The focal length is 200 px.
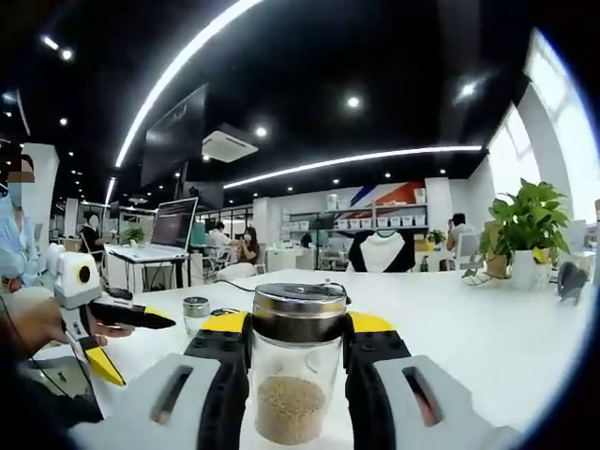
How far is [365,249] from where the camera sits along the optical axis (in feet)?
3.94

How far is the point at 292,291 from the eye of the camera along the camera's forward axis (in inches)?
4.11

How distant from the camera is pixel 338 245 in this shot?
417.4 cm

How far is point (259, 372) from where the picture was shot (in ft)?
0.29

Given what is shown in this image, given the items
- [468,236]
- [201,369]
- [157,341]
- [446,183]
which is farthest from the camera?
[446,183]

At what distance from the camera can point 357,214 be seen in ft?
14.99

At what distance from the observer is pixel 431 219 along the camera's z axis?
365.0 cm

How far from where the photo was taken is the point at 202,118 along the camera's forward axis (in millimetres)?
603

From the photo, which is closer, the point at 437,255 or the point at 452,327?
the point at 452,327

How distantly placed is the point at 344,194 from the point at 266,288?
5039 mm

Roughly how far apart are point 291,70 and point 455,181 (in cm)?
420.2

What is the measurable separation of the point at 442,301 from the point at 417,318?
15.3 centimetres

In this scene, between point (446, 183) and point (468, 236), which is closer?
point (468, 236)

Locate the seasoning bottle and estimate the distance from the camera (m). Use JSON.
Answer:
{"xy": [296, 375], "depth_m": 0.082}

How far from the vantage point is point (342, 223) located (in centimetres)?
463.0

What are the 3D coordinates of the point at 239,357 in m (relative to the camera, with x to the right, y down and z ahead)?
(-0.024, 0.053, 0.065)

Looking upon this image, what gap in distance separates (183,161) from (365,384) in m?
0.83

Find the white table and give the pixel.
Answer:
(487, 337)

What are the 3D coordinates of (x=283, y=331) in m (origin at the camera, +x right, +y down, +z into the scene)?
(-0.008, 0.051, 0.086)
